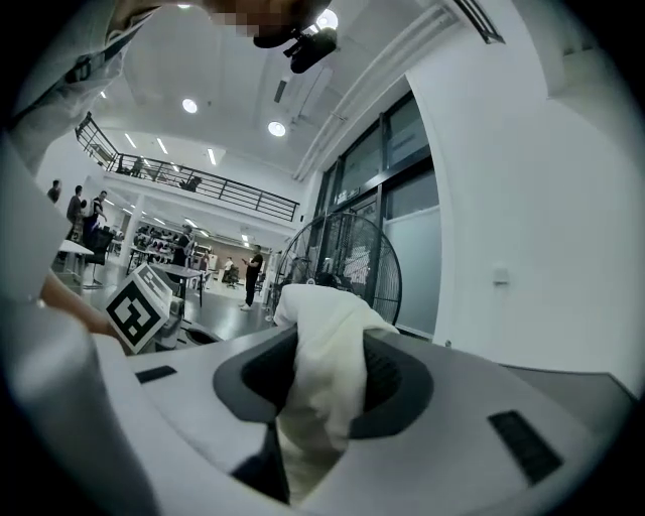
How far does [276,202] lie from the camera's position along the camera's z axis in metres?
4.937

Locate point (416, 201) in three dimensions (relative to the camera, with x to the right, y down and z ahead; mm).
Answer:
(1055, -602, 1574)

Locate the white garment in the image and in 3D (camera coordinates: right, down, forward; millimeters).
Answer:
(324,373), at (-1, 72, 77)

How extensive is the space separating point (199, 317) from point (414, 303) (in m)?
3.180

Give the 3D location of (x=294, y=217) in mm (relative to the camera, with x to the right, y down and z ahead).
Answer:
(-1089, -1242, 5177)

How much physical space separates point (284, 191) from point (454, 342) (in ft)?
18.599

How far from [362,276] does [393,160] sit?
188.9 centimetres

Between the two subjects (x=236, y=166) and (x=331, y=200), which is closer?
(x=331, y=200)

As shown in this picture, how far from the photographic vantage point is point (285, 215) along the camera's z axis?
502.4 centimetres

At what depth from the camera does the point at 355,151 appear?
11.153 ft

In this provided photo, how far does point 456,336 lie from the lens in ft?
2.177

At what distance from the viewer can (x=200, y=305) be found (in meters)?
2.590

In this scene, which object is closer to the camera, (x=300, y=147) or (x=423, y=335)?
(x=423, y=335)

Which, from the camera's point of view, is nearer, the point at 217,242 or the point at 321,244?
the point at 321,244

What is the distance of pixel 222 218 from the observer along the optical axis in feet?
14.117

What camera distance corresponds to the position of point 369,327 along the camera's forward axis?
0.094 meters

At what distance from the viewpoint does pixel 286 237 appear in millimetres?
5295

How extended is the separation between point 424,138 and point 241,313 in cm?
456.9
